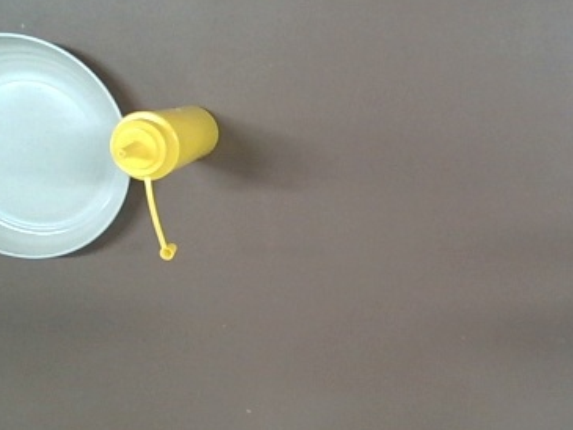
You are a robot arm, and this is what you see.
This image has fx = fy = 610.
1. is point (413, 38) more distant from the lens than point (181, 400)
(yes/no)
no
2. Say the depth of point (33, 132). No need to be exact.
Somewhere near 585 millimetres.
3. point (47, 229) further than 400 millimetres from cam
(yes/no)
yes
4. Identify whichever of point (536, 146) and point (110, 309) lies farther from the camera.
The more distant is point (110, 309).
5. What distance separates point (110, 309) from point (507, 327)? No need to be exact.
It's about 393 millimetres.
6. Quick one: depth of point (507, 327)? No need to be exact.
About 575 millimetres.
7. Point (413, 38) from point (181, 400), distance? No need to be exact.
Roughly 425 millimetres in a straight line.
